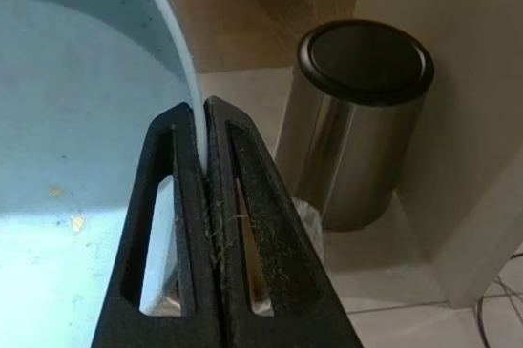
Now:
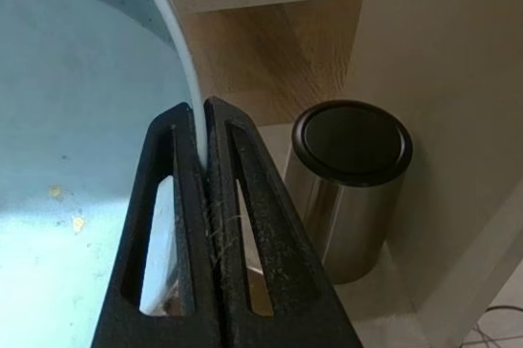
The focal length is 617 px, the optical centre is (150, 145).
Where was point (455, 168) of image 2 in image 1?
[486, 83]
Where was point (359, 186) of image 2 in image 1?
[374, 105]
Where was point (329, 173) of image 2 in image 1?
[341, 91]
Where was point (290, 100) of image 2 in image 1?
[290, 43]
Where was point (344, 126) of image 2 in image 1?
[355, 44]
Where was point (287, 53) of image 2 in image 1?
[287, 0]
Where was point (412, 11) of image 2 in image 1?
out of view
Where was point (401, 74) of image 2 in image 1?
out of view
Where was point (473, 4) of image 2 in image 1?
out of view
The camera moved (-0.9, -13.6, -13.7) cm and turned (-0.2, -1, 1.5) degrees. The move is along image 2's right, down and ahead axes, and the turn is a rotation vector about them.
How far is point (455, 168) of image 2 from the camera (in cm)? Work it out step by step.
Same point in image 1: (486, 83)
Lens distortion: small
Without the rotation = (486, 83) rotated by (0.2, 1, -1.5) degrees = (498, 71)
Shift in y = 71 - 168 = -97 px
Pixels from centre = 71 - 145 = -74 px
Depth = (focal length * move down - pixels from centre * move ahead) / shift = (617 * (-13.6) - (-74) * (-13.7)) / (-97) = (-8391.2 - 1013.8) / (-97) = -9405 / (-97) = 97.0 cm
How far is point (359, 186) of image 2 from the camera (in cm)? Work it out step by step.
Same point in image 1: (374, 105)
Lens distortion: small
Without the rotation = (374, 105) rotated by (0.2, 1, -1.5) degrees = (385, 97)
Shift in y = 97 - 186 = -89 px
Pixels from centre = 97 - 145 = -48 px
Depth = (focal length * move down - pixels from centre * move ahead) / shift = (617 * (-13.6) - (-48) * (-13.7)) / (-89) = (-8391.2 - 657.6) / (-89) = -9048.8 / (-89) = 101.7 cm
